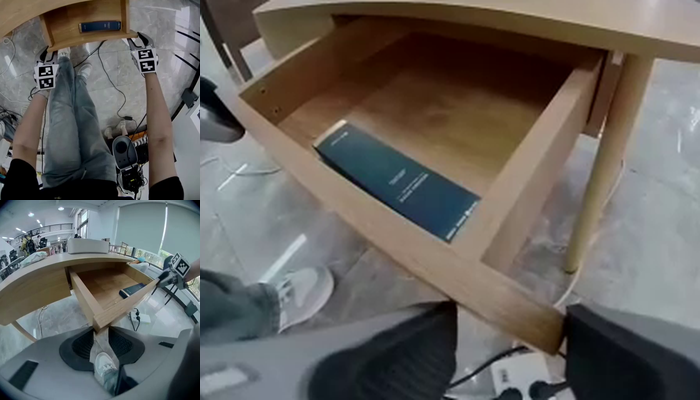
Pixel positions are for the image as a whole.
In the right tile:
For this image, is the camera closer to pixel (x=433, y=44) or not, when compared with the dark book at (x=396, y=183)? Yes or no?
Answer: no
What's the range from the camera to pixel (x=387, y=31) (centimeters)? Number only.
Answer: 36.3
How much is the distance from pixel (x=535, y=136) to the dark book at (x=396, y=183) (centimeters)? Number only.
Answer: 9.1
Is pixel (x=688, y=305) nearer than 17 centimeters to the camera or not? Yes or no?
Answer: no
